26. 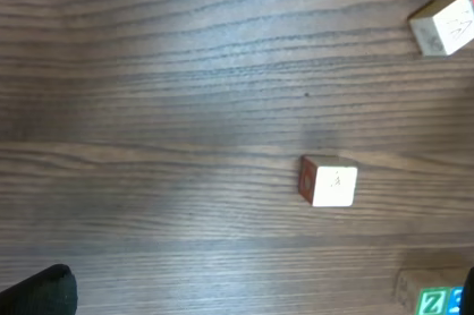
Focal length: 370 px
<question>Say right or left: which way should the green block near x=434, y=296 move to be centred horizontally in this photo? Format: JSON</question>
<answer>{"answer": "left"}</answer>
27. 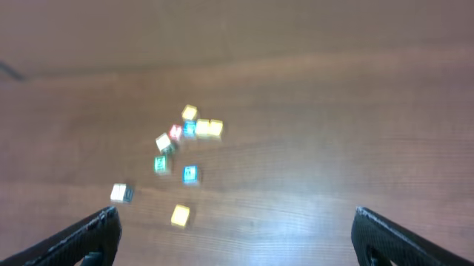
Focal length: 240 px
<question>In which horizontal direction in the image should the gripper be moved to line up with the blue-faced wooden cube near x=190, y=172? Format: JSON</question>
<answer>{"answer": "left"}</answer>
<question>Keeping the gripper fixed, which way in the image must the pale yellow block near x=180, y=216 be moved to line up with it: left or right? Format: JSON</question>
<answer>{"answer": "right"}</answer>
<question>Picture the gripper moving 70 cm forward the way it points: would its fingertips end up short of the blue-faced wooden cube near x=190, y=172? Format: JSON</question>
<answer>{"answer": false}</answer>
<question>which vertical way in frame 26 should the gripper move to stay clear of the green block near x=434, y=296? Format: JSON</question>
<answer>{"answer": "up"}</answer>
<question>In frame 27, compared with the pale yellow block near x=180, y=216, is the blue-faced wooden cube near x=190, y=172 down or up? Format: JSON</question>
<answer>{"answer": "up"}</answer>
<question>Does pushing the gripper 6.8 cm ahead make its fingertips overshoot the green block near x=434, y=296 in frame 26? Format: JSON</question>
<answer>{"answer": false}</answer>
